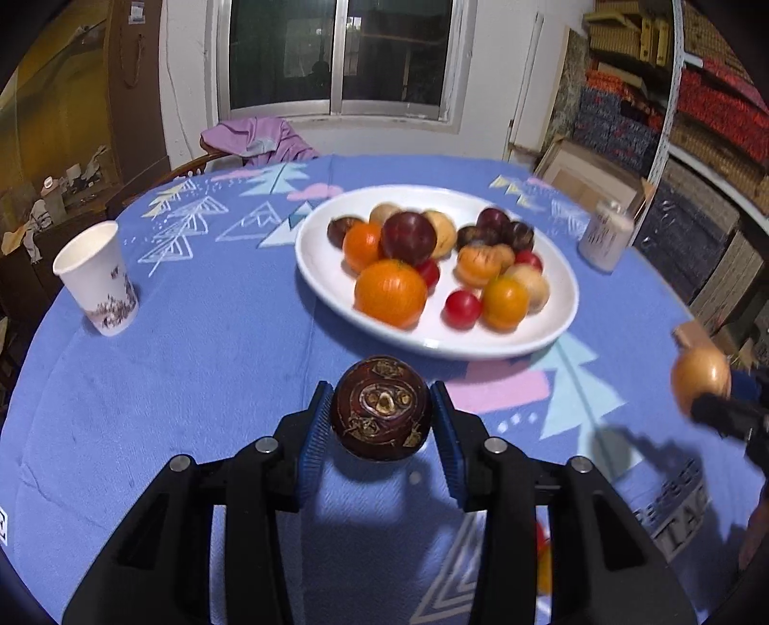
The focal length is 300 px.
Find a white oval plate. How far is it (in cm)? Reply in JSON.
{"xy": [313, 239], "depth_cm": 25.0}
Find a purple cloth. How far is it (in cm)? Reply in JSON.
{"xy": [260, 140], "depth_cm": 82.6}
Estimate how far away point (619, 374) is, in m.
0.198
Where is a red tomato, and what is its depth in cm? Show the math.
Position in the image: (463, 309)
Edge pixels: (453, 327), (470, 292)
Span in pixels = √((470 − 453)² + (327 − 292)²) = 39 px
Real span ≈ 2.8 cm
Depth = focal length × real span / span in pixels = 300 × 2.8 / 39 = 21.5 cm
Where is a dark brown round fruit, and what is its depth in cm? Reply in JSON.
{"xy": [380, 404], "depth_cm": 10.3}
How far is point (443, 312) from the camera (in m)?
0.224
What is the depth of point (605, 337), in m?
0.230
